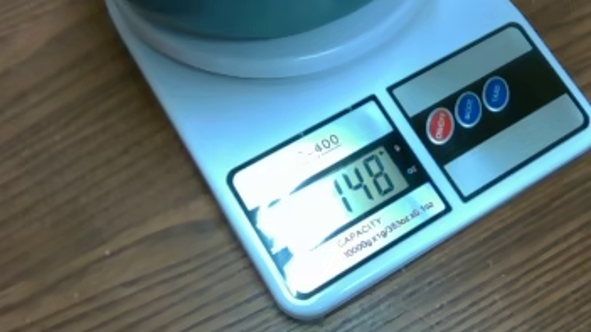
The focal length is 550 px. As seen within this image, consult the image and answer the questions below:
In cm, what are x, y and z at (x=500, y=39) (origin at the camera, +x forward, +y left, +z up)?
(22.9, -8.7, 5.4)

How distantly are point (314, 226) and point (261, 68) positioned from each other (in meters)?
0.064

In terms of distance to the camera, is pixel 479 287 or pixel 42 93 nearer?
pixel 479 287

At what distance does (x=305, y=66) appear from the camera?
8.52 inches

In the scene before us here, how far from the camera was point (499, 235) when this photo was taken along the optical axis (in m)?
0.213

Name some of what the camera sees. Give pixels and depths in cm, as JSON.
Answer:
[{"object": "display", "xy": [347, 181], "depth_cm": 20.8}, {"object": "white scale", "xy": [238, 105], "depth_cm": 22.1}]

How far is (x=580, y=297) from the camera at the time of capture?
0.200 metres

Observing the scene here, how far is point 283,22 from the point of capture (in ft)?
0.619

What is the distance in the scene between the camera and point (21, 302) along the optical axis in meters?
0.214

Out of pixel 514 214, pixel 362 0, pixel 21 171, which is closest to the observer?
pixel 362 0

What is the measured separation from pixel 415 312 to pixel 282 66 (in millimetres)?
107

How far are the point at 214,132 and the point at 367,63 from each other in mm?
67

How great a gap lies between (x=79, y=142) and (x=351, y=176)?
0.118m

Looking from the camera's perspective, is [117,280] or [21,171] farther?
[21,171]

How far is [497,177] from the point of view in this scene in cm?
20.8

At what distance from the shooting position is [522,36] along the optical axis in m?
0.229

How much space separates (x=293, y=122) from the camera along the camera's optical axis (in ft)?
0.710

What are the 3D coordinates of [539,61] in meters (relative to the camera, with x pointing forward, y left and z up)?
(0.225, -0.103, 0.044)
